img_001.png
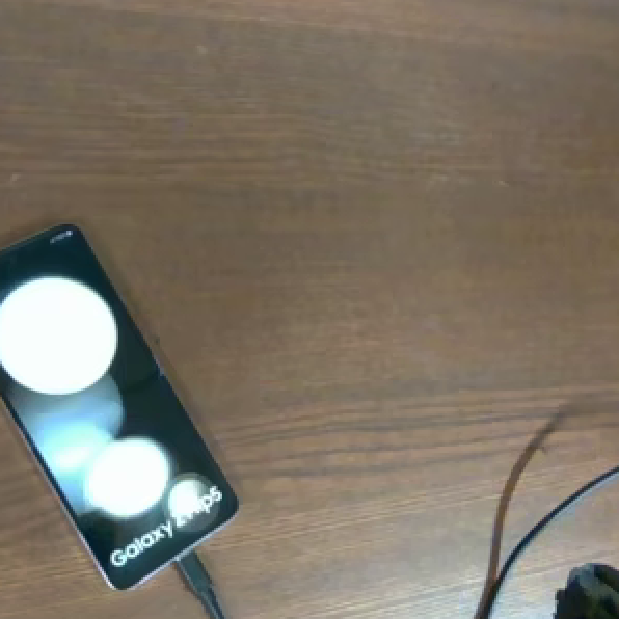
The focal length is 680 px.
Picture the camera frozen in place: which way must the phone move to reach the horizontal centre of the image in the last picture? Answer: Right.
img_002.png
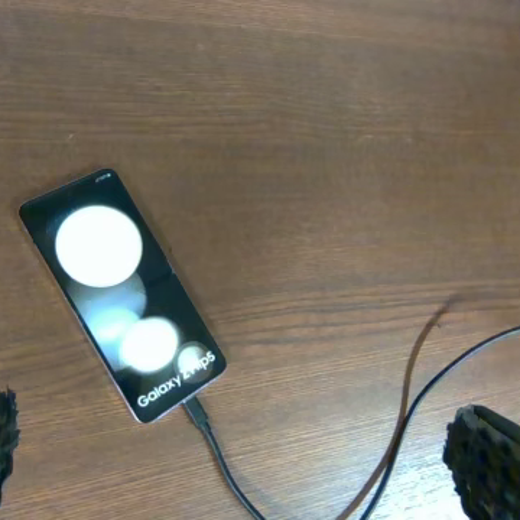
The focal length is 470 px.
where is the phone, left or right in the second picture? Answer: Left.
